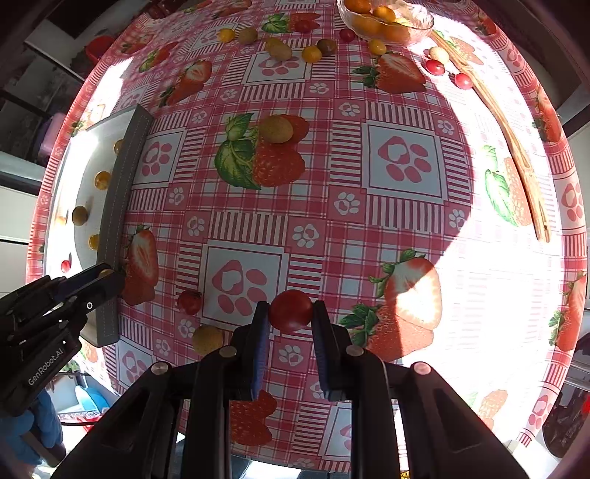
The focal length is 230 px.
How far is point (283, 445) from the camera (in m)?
0.155
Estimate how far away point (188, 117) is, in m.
0.205
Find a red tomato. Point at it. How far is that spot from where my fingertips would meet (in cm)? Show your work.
Where the fingertips would meet: at (291, 314), depth: about 12.9 cm
Red tomato: at (291, 308), depth: about 11.0 cm
Forward = object depth - fingertip depth = 11.0 - 12.9 = -1.9 cm
Right of the fingertips: about 0.0 cm
Down from the fingertips: about -0.8 cm
Total distance = sqrt(forward^2 + right^2 + down^2) = sqrt((-1.9)^2 + 0.0^2 + (-0.8)^2) = 2.1 cm
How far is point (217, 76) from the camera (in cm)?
20.6
